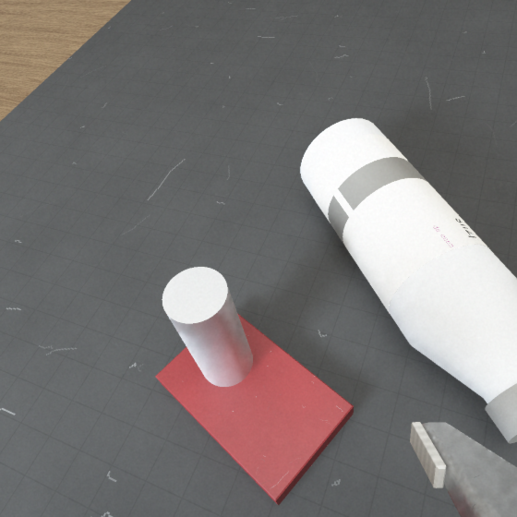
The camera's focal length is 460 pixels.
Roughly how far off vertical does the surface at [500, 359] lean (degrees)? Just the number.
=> 59
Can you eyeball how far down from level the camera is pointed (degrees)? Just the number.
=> 52
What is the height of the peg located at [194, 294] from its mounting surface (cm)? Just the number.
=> 5.8
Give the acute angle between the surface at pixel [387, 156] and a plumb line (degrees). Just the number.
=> 72
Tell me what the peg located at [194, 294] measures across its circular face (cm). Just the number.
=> 2.4
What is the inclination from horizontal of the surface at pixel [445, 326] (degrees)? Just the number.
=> 51
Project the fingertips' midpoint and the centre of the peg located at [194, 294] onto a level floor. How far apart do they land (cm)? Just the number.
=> 5.6
